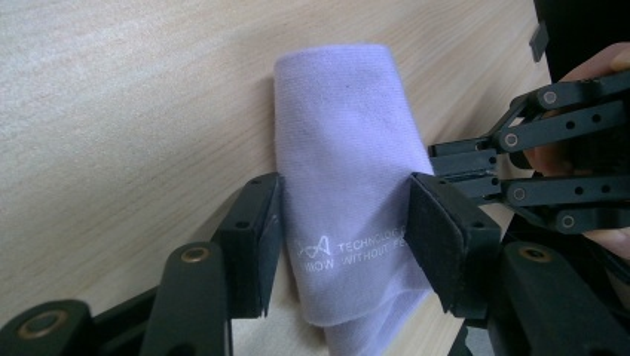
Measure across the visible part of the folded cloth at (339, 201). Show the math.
Real size: about 3.7 cm
Endpoints: (283, 209), (407, 193)
Size in the image = sqrt((407 - 283)^2 + (209 - 193)^2) = 125 px
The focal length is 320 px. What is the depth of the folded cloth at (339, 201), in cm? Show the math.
Depth = focal length * real size / size in the image = 320 * 3.7 / 125 = 9.5 cm
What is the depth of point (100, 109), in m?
0.08
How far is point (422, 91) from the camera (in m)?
0.17
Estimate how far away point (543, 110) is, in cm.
13.0
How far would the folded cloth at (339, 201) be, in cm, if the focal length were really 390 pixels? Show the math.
Depth = focal length * real size / size in the image = 390 * 3.7 / 125 = 11.5 cm
